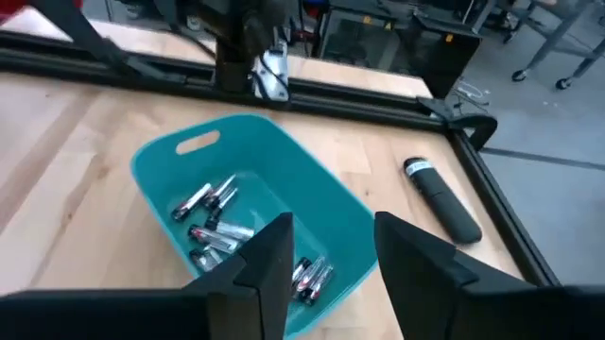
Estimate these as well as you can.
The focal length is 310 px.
As far as I can tell, the battery at 181,212 is 303 mm from the camera.
Along the gripper's pointing direction, the teal bin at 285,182 lies ahead of the fingertips by 212 mm.
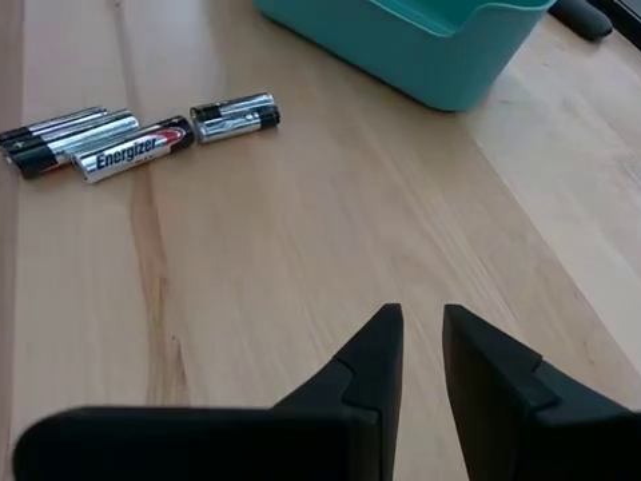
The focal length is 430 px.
As far as I can tell, the teal bin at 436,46 is 244 mm from the camera.
Along the gripper's pointing direction, the silvery battery at 43,155 lies ahead of the fingertips by 80 mm.
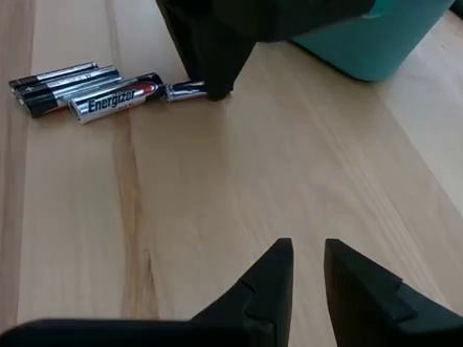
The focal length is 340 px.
As far as I can tell, the silvery battery at 48,103 is 170 mm from the camera.
Along the gripper's pointing direction, the teal bin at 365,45 lies ahead of the fingertips by 169 mm.
